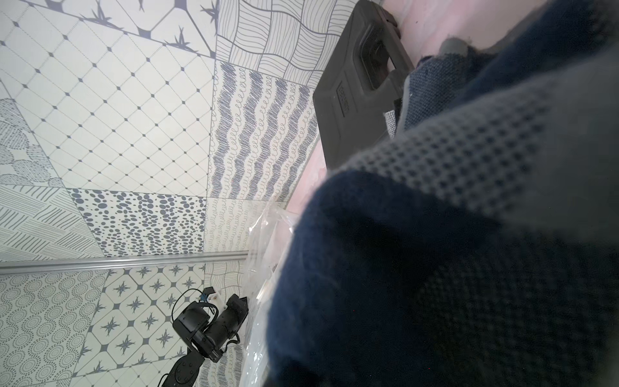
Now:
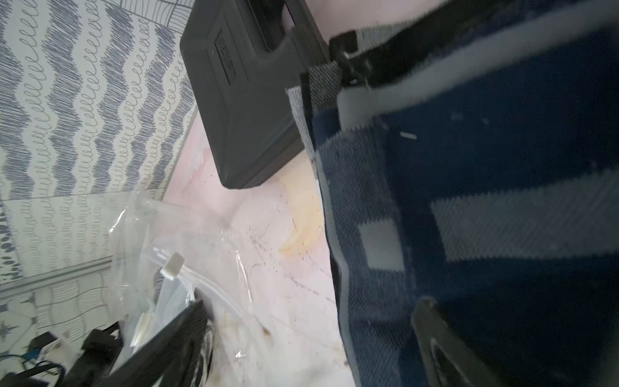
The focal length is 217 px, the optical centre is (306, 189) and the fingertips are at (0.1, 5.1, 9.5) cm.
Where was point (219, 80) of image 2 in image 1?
[336, 115]
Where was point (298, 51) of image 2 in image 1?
[395, 85]
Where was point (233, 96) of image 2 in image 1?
[346, 124]
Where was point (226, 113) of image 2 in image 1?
[339, 137]
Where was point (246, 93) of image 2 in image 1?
[354, 121]
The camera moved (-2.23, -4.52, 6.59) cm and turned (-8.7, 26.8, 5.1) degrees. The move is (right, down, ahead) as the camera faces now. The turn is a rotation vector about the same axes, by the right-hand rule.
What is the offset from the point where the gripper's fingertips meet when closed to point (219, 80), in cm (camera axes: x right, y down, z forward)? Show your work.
Same point in image 1: (336, 115)
Lens distortion: small
With the camera's turn undone = (336, 115) rotated by (8.7, -26.8, -5.1) degrees = (220, 72)
Shift in y = 72 - 80 = -8 px, too small to triangulate
Depth by eye ~ 25.9 cm
Right of the camera ~ -10.5 cm
Down from the camera ~ -12.2 cm
Offset = (right, down, depth) - fingertips = (-10.5, -12.2, 25.9) - (0.1, 5.1, 9.5) = (-10.6, -17.3, 16.4) cm
If I closed now, would that point be between the fingertips? no
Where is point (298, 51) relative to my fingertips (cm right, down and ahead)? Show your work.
Same point in image 1: (395, 85)
Lens distortion: small
With the camera's turn undone = (395, 85) rotated by (8.7, -26.8, -5.1) degrees = (281, 46)
Shift in x = 281 - 298 = -17 px
Pixels from centre = 281 - 306 = -25 px
Depth = (focal length * move right - pixels from centre * move ahead) / shift = (217 * (-2.23) - (-25) * 6.59) / (-17) = (-483.91 - (-164.75)) / (-17) = -319.16 / (-17) = 18.8 cm
Right of the camera ~ -0.7 cm
Down from the camera ~ -11.2 cm
Offset = (right, down, depth) - fingertips = (-0.7, -11.2, 18.8) - (0.1, 5.1, 9.5) = (-0.8, -16.3, 9.3) cm
If I closed now, would that point be between the fingertips? no
